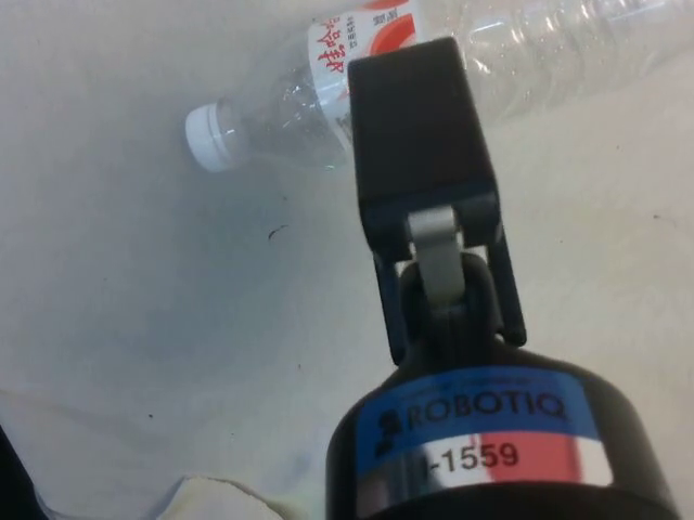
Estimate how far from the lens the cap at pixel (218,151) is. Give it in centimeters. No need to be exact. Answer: It's roughly 31 cm from the lens.
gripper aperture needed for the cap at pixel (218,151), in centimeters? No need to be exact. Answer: That'd be about 2 cm.
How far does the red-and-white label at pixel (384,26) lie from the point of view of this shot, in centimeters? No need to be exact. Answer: 27 cm or so.
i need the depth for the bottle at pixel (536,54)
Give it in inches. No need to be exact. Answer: Close to 10 in.
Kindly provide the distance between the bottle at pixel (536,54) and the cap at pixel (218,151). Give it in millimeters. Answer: It comes to 147 mm.
